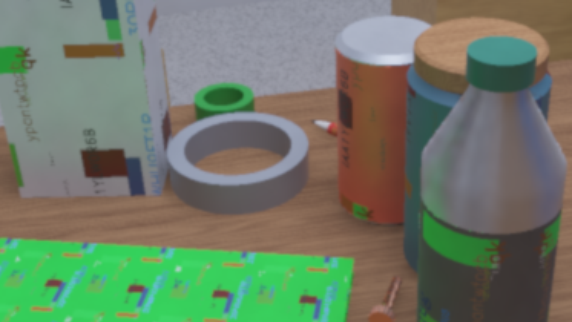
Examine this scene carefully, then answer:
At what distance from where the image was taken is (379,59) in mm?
552

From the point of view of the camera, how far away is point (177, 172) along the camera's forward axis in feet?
2.105

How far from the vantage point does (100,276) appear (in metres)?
0.566

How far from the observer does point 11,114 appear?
24.75 inches

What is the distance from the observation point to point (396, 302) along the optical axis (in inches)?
21.66

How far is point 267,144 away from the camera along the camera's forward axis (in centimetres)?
70.1

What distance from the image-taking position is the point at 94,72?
0.610 meters

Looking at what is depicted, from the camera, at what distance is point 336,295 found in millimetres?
541
